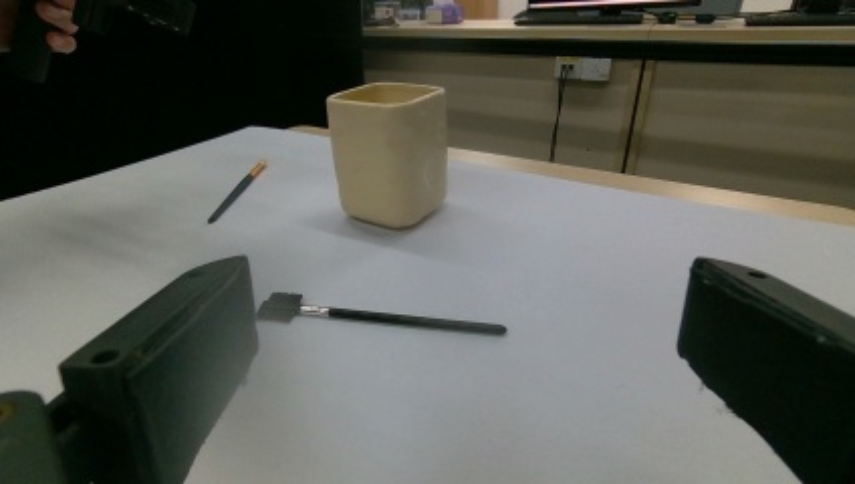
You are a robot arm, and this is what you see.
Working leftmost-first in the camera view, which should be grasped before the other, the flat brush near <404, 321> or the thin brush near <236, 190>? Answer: The thin brush.
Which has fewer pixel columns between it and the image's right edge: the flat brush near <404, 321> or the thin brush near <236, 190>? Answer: The flat brush.
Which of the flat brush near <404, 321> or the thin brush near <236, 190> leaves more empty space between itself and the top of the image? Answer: The flat brush.
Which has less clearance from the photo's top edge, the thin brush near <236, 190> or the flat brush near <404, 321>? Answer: The thin brush.
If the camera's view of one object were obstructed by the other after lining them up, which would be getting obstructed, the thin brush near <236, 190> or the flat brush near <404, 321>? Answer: The thin brush.
